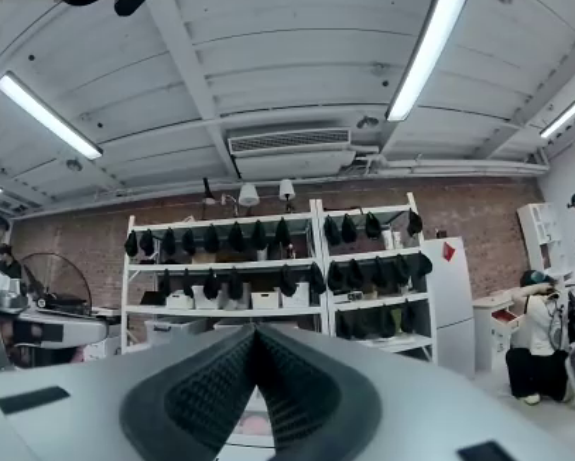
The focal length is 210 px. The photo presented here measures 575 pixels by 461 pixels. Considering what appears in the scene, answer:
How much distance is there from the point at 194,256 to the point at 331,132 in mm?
2030

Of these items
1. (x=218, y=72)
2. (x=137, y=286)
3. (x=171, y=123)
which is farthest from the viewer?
(x=137, y=286)

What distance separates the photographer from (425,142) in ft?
9.43

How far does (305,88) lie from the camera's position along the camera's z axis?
190.7 cm

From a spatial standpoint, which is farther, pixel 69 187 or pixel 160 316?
pixel 69 187

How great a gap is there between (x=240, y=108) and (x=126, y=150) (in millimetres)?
1767

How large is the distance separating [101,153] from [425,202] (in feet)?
14.51

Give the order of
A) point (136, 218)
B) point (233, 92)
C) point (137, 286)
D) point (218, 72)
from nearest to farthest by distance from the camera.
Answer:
point (218, 72)
point (233, 92)
point (137, 286)
point (136, 218)

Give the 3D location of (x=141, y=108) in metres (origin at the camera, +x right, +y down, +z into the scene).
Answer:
(-1.535, -1.332, 1.766)

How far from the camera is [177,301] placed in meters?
1.90

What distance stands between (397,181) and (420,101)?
1.27 meters

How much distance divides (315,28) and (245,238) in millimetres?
2115

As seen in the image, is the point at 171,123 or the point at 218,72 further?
the point at 171,123

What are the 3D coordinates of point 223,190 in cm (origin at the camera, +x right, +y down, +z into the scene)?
(-94.7, -60.8, 305.2)

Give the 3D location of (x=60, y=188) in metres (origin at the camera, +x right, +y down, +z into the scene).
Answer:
(-4.419, -0.805, 2.741)

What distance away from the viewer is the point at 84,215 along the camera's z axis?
9.733 ft

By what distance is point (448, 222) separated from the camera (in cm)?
297.5

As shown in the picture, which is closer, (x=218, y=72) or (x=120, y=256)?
(x=218, y=72)

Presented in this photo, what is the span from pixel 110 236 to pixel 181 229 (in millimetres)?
1949

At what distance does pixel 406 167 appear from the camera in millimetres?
2771

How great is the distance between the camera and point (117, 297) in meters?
2.65

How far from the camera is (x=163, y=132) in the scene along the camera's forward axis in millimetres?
2038

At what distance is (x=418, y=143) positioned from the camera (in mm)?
2911
